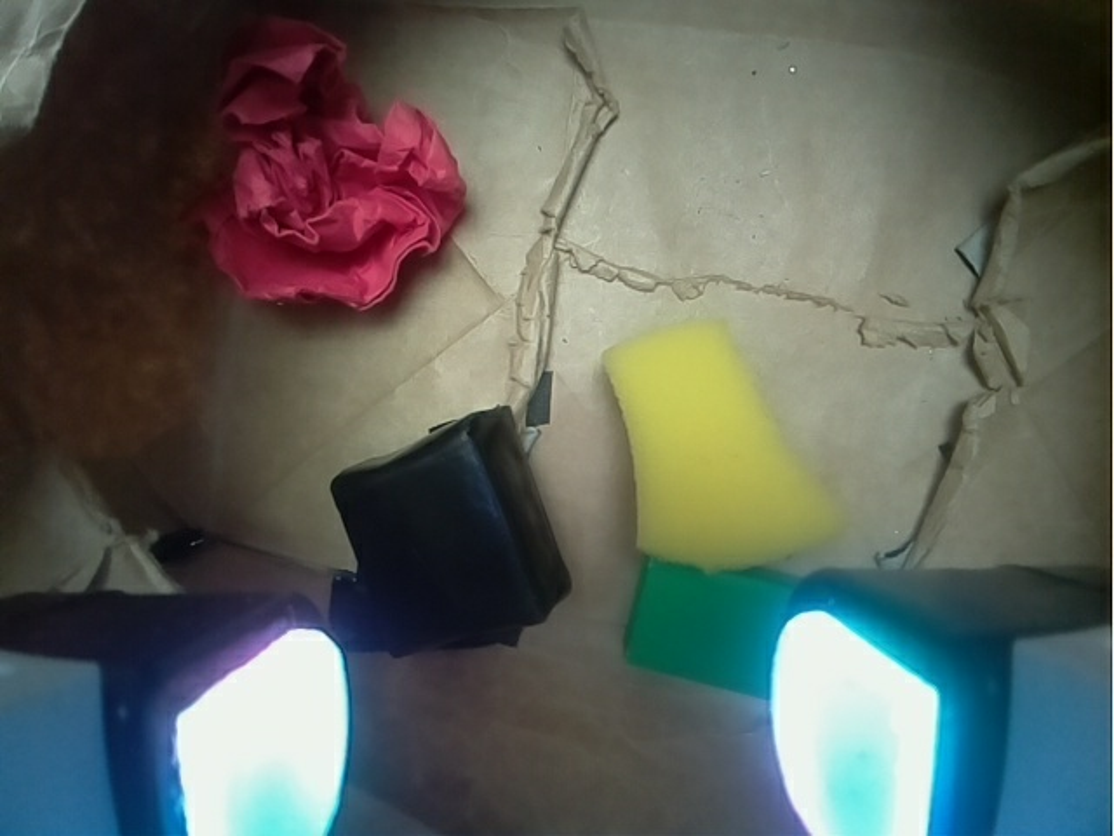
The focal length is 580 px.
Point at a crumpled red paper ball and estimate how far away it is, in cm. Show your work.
Position in the image: (328, 169)
Edges: (221, 107), (403, 263)
Apparent span = √((403 − 221)² + (263 − 107)²) = 240 px
True span ≈ 4.7 cm
Depth = focal length × true span / apparent span = 580 × 4.7 / 240 = 11.4 cm
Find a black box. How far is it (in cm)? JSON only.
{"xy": [449, 532], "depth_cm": 12.7}
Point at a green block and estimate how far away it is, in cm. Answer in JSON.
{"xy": [712, 629], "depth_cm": 13.6}
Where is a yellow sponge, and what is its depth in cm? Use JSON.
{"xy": [714, 446], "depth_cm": 12.3}
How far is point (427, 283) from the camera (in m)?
0.153
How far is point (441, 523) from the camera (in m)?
0.127
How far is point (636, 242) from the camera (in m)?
0.144
